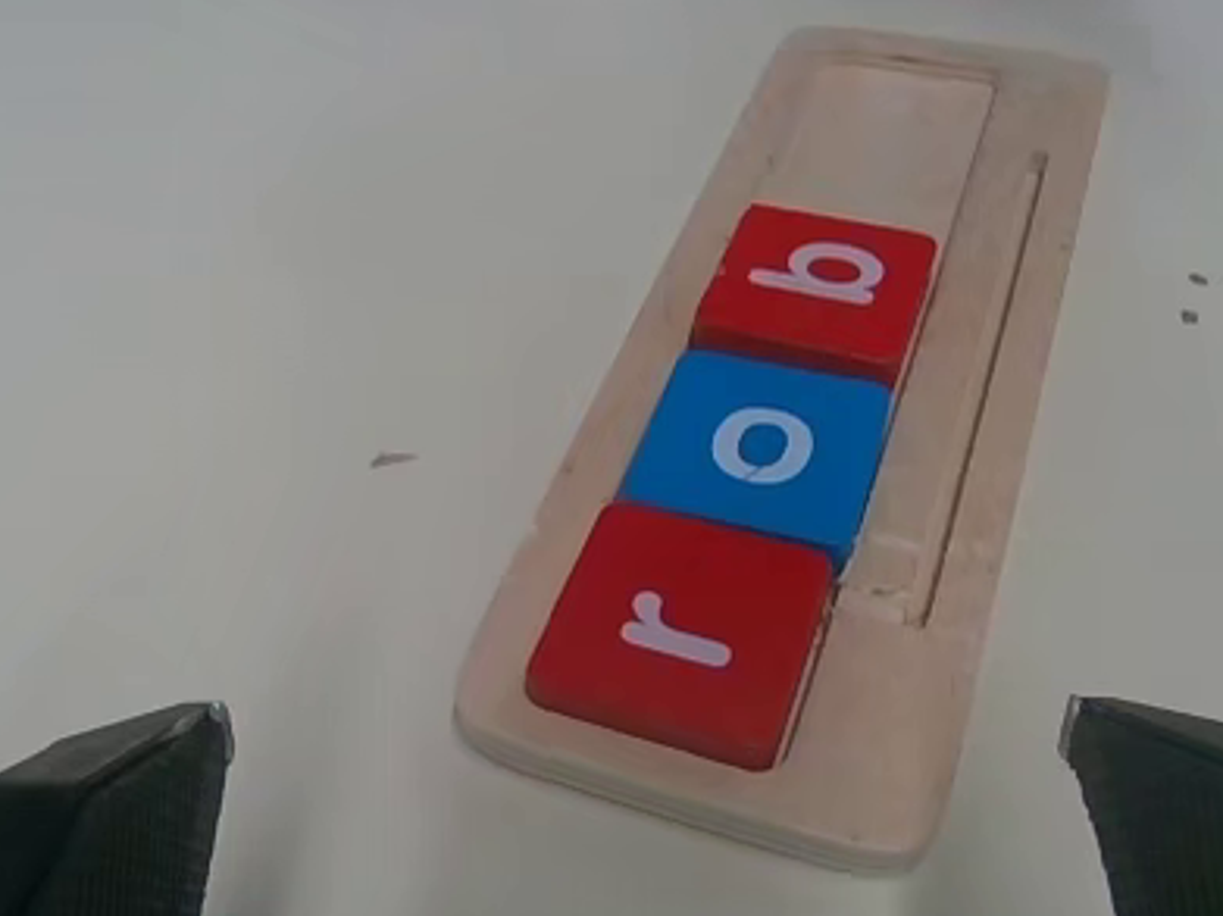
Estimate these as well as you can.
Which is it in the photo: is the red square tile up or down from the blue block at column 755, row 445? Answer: Down.
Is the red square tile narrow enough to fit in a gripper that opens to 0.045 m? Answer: Yes.
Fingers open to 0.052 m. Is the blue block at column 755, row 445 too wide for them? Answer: No.
